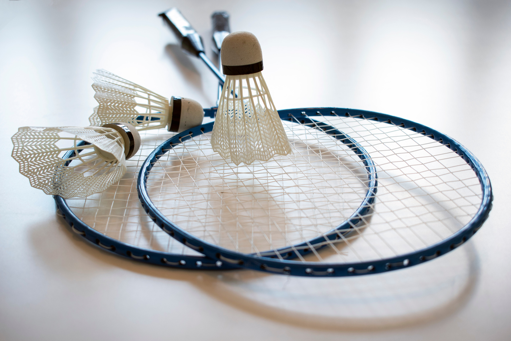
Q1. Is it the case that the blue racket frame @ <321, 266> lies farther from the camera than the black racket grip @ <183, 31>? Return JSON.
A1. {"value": false}

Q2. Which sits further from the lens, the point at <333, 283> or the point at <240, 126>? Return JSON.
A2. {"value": "point at <240, 126>"}

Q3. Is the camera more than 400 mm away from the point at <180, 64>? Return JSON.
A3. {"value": true}

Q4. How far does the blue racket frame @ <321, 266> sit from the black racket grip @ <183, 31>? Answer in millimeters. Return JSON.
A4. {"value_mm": 369}

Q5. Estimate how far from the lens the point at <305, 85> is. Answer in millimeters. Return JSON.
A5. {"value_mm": 545}

